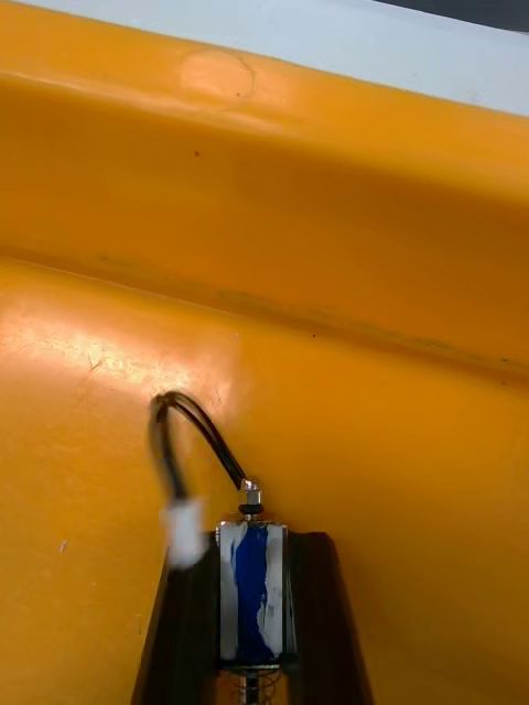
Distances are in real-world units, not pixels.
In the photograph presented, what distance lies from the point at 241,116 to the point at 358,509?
0.311ft

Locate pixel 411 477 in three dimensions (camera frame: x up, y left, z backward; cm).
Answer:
(-3.6, -4.2, -11.4)

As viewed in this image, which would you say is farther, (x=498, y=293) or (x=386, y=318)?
(x=386, y=318)

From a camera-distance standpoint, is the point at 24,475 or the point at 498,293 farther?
the point at 24,475

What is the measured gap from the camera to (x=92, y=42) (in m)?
0.07

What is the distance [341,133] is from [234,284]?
0.05m

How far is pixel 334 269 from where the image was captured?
9.0 cm

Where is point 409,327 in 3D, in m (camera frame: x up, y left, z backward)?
(0.004, -0.038, -0.107)

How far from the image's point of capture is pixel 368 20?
6.27 inches

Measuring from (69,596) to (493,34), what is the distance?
8.97 inches

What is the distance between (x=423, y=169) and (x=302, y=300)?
1.94 inches

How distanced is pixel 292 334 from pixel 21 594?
95 millimetres

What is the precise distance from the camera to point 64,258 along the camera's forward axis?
11.8 centimetres

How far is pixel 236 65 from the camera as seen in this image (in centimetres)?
6.4

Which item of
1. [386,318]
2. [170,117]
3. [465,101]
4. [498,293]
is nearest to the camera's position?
[170,117]

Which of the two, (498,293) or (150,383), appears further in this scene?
(150,383)

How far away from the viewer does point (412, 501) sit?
0.11 m

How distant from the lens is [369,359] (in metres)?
0.12

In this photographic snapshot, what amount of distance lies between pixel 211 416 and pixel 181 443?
0.41 inches

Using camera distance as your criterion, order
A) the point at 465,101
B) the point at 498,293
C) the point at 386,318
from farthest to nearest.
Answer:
the point at 465,101
the point at 386,318
the point at 498,293

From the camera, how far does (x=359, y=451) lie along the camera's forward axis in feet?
0.38

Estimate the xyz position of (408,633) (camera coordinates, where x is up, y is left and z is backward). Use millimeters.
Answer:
(-71, -37, -104)

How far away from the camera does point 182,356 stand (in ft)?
0.40
